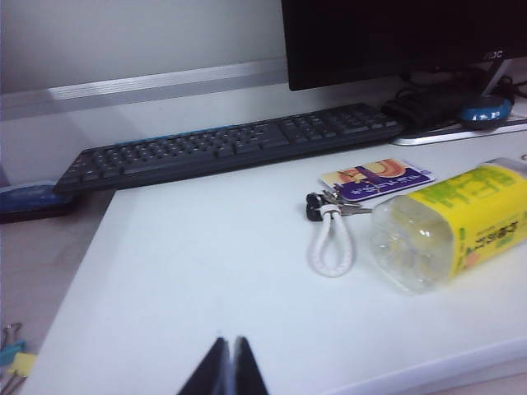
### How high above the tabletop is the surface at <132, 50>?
Relative to the tabletop, the height of the surface at <132, 50> is 136 millimetres.

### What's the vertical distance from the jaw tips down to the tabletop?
To bring its tips level with the tabletop, the hand must descend 114 millimetres.

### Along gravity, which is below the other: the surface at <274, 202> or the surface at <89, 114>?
The one that's lower is the surface at <274, 202>.

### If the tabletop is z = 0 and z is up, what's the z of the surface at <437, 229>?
The surface at <437, 229> is 49 millimetres above the tabletop.

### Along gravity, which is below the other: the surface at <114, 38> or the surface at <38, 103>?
The one that's lower is the surface at <38, 103>.

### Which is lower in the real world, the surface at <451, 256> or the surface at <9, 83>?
Of the surface at <451, 256> and the surface at <9, 83>, the surface at <451, 256> is lower.

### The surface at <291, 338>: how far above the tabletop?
Measured up from the tabletop, the surface at <291, 338> is at 0 millimetres.

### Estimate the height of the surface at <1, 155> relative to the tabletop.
The surface at <1, 155> is 17 millimetres above the tabletop.

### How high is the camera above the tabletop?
The lens's height over the tabletop is 192 millimetres.

